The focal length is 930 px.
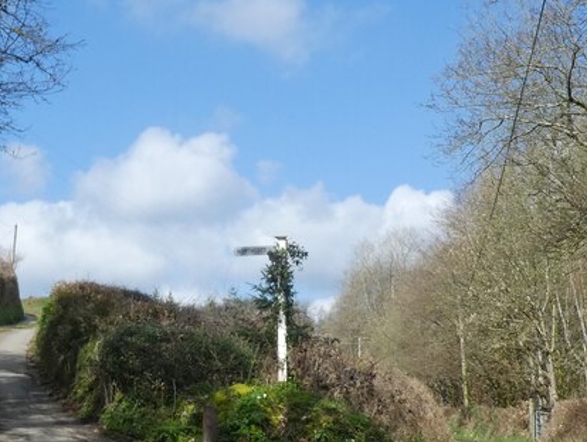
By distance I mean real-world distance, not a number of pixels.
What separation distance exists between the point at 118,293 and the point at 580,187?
479 inches

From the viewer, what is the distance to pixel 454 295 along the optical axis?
41666 mm

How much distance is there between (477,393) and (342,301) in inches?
1154

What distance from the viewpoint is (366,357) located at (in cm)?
1935

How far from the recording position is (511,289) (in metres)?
38.3

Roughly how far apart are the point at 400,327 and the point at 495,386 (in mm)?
7244

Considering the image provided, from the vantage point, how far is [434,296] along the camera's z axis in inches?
1778

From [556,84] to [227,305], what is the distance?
38.9 feet

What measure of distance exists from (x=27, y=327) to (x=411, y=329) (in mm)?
19074

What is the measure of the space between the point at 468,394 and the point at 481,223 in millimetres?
15242

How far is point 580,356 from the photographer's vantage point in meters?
35.5

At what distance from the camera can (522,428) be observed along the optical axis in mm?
39169

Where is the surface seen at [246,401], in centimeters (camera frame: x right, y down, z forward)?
(-75, 293, 1493)

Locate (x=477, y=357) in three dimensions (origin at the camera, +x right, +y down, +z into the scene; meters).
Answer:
(8.91, 6.64, 44.20)

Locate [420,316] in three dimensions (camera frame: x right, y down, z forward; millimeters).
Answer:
(6589, 4972, 47462)

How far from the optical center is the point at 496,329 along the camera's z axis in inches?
1597

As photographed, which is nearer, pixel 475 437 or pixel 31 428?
pixel 31 428

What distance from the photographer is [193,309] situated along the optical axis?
858 inches

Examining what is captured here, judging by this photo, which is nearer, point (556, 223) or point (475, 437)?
point (556, 223)

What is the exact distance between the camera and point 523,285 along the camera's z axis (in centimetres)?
3779
